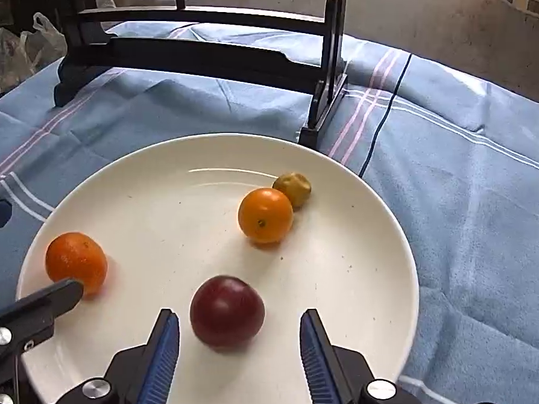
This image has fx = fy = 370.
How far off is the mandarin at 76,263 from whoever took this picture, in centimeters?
It's about 21.5 cm away.
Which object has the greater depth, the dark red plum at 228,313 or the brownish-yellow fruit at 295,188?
The brownish-yellow fruit, it's more distant.
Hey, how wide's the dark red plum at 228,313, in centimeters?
That'd be about 4.0 cm.
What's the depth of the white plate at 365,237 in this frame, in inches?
Depth: 9.7 in.
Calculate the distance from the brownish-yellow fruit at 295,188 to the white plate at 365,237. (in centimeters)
About 6.1 cm, straight-line.
